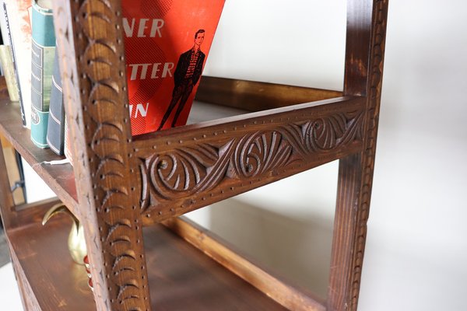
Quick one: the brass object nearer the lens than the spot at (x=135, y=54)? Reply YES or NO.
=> NO
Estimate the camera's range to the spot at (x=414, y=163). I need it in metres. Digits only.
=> 0.914
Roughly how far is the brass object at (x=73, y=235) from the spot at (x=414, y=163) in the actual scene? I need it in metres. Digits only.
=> 0.665
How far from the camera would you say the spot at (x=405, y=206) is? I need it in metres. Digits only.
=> 0.945
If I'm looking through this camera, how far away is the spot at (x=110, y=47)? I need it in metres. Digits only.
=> 0.527
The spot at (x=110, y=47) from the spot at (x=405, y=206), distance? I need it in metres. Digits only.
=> 0.607
